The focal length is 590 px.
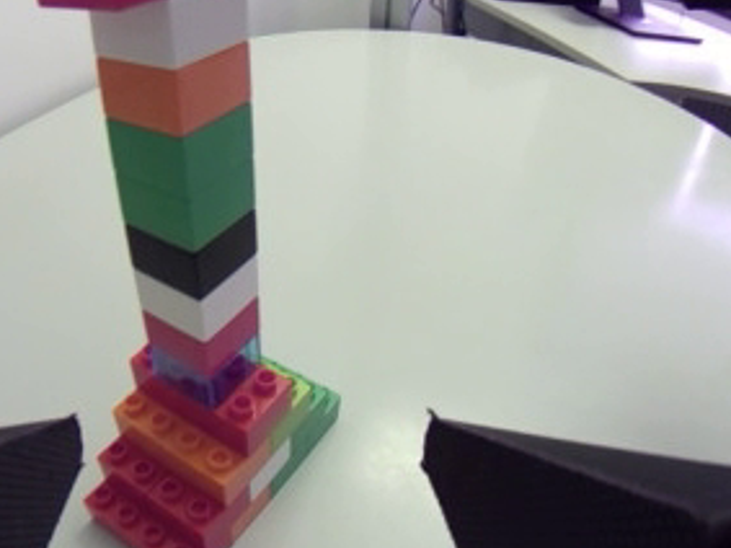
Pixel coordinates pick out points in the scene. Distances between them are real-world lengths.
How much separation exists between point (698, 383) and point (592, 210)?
0.679 feet

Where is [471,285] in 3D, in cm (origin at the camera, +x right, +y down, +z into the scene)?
(7.6, 0.8, 41.2)

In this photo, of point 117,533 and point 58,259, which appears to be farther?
point 58,259

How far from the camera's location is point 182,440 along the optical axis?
220 mm

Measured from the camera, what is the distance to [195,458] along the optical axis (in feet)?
0.706

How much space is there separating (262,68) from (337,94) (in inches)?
5.01

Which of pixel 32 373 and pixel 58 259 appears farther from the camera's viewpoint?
pixel 58 259

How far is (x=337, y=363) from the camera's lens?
34.3 cm

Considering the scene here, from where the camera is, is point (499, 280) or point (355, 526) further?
point (499, 280)

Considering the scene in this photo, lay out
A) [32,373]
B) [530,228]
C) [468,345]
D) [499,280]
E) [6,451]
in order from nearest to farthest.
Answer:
[6,451] → [32,373] → [468,345] → [499,280] → [530,228]

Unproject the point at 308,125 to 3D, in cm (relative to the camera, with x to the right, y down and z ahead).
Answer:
(-5.6, -15.3, 59.3)

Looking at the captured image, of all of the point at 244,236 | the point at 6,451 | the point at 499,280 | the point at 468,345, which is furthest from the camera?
the point at 499,280

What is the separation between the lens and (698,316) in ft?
1.361

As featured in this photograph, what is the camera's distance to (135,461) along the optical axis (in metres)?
0.230

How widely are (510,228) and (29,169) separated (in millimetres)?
442

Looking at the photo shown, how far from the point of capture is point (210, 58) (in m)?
0.140

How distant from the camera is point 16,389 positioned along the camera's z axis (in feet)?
0.962

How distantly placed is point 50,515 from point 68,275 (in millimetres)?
334

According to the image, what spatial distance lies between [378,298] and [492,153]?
0.265 m

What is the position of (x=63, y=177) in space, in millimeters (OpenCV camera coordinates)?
(-273, -91, 480)

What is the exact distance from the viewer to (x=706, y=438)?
32.1 centimetres

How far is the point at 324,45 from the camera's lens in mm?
828

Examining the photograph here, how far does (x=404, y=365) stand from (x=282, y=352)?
0.073 metres
